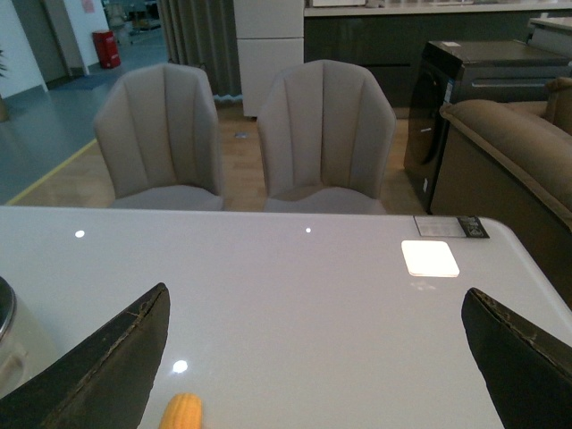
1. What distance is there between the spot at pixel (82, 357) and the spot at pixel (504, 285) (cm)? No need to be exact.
69 cm
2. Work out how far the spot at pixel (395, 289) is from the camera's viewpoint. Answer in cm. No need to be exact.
61 cm
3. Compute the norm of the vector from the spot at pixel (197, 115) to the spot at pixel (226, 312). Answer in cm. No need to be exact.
80 cm
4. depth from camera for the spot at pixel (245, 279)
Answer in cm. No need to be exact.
63 cm
